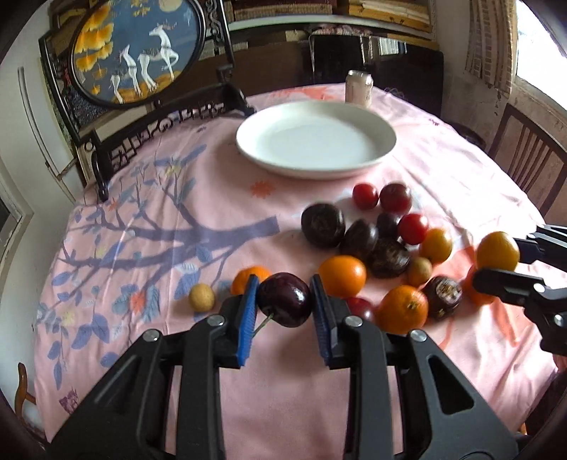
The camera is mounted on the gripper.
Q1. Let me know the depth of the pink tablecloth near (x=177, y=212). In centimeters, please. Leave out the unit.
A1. 26.6

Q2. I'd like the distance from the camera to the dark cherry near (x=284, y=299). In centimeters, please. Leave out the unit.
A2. 10.3

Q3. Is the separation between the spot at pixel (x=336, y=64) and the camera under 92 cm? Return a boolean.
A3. False

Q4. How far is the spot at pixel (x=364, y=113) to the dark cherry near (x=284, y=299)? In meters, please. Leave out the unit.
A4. 0.387

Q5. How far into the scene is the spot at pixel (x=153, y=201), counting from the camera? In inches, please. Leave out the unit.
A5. 11.5

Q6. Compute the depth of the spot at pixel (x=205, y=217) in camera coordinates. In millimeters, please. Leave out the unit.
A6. 252

